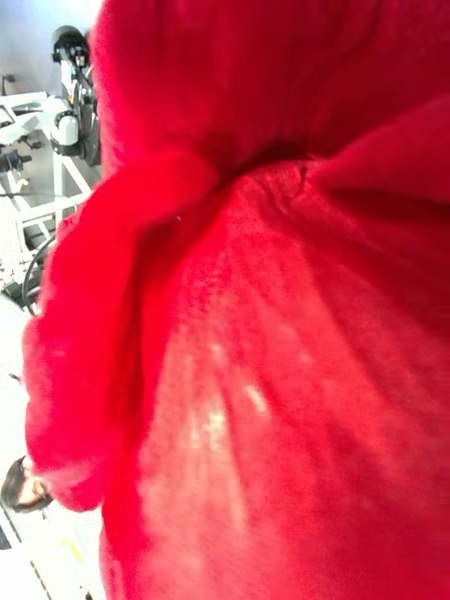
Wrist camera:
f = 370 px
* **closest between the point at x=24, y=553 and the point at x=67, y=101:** the point at x=67, y=101
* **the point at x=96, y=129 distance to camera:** 2.14m
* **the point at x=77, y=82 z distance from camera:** 2.03m
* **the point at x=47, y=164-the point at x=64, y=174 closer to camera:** the point at x=64, y=174
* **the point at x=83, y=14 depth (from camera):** 2.03m
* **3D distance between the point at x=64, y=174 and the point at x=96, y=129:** 0.96m
